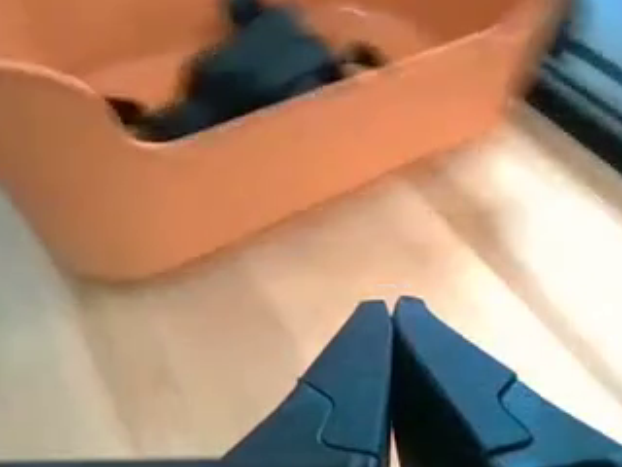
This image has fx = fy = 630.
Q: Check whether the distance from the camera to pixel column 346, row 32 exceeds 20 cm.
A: Yes
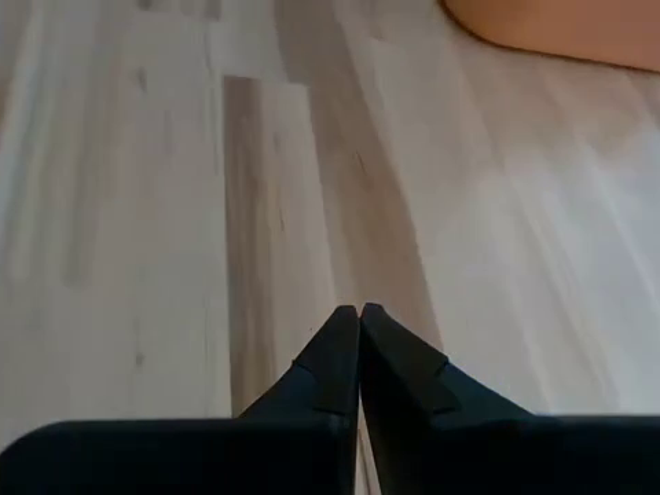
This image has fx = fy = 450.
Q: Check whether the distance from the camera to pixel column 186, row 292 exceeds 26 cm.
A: No
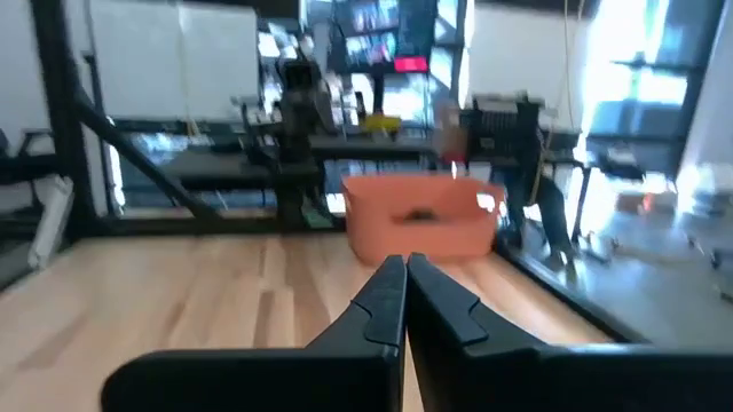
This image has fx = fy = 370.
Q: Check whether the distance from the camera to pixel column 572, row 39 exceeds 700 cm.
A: No
